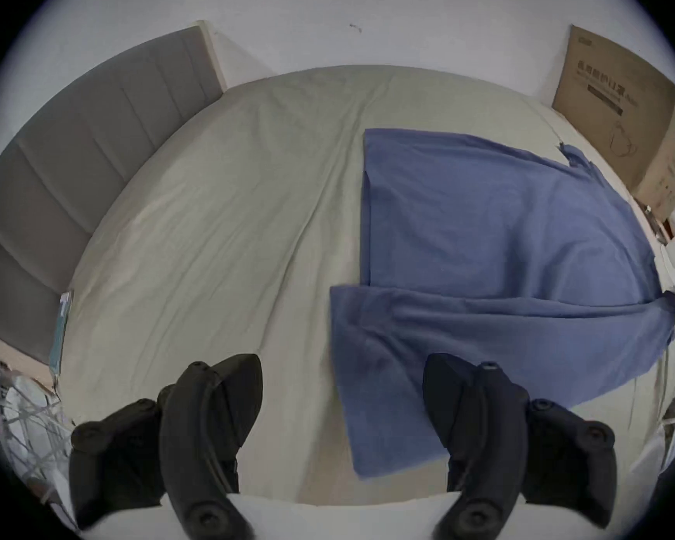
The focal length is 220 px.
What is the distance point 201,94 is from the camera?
53.5 centimetres

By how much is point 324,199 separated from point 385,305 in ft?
0.426

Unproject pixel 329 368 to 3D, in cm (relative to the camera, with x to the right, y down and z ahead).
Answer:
(-0.6, 7.0, 14.8)

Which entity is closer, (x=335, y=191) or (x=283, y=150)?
(x=335, y=191)

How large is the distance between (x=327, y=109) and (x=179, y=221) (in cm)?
32.8

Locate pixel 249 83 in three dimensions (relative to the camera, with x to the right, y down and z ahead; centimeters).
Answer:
(-36.2, -74.8, 63.5)

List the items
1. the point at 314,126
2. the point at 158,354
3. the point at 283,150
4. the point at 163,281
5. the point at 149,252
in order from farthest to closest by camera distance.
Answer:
the point at 314,126, the point at 283,150, the point at 149,252, the point at 163,281, the point at 158,354

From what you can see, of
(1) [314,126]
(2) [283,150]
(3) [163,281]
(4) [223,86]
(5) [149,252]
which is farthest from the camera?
(4) [223,86]

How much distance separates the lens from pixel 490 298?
0.510 ft

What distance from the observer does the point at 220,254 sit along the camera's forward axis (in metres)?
0.206

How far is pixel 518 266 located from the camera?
0.540ft

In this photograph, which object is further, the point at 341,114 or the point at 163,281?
the point at 341,114

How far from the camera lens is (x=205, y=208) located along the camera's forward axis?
0.245 meters

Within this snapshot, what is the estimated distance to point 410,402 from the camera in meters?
0.129

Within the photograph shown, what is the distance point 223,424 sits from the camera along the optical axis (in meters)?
0.061

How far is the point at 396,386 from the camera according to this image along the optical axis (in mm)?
135

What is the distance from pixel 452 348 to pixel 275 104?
1.879 ft

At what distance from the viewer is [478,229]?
0.619ft

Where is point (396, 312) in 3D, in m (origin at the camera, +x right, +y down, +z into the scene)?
(0.043, 0.032, 0.158)

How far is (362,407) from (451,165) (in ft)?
0.932

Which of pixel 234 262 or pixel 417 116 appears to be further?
pixel 417 116

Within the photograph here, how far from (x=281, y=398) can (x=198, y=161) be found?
398 mm

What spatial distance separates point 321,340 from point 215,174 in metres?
0.289
